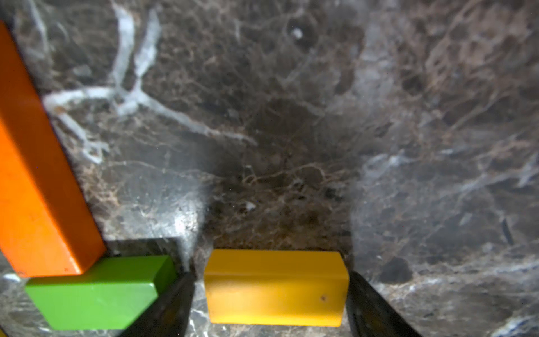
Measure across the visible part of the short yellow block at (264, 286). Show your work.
True size ≈ 6.0 cm
Opposite edges: (204, 285), (348, 289)
Size in the image = √((348 - 204)² + (289 - 285)²) = 144 px
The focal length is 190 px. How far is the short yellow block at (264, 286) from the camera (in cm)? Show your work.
Depth = focal length · true size / size in the image = 190 · 6.0 / 144 = 7.9 cm
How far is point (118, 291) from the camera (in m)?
0.083
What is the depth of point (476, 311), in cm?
10.1
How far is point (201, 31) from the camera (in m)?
0.062
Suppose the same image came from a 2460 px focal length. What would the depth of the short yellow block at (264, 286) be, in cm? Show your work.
Depth = focal length · true size / size in the image = 2460 · 6.0 / 144 = 102.5 cm
